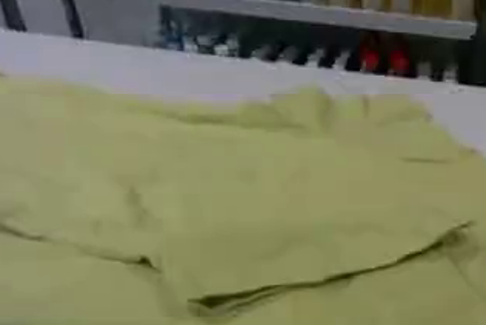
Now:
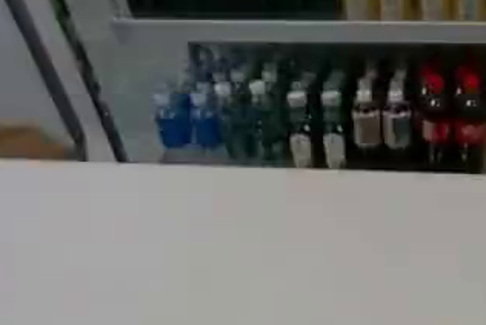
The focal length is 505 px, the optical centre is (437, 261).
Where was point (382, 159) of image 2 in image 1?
hidden
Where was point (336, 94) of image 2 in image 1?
[289, 63]
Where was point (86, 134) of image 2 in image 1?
hidden
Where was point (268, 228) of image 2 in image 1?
[234, 78]
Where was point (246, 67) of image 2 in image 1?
[212, 34]
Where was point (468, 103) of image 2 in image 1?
hidden
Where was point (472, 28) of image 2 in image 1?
[404, 20]
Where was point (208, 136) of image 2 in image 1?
hidden
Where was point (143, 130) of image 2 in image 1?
hidden
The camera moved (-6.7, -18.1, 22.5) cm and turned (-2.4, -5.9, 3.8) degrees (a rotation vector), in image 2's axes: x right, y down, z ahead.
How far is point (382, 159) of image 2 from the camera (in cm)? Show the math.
In image 1: hidden, so can't triangulate
Estimated depth ≈ 109.4 cm
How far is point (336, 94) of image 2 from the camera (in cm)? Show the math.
In image 1: (289, 63)
Lens distortion: small
Corrected for the turn = (289, 63) rotated by (2.4, 5.9, -3.8) degrees = (329, 52)
Disparity in y = 52 - 94 = -42 px
Pixels from centre = 52 - 261 = -209 px
Depth = (focal length · move down - pixels from centre · move ahead) / disparity = (505 · (-18.1) - (-209) · 22.5) / (-42) = (-9140.5 - (-4702.5)) / (-42) = -4438 / (-42) = 105.7 cm
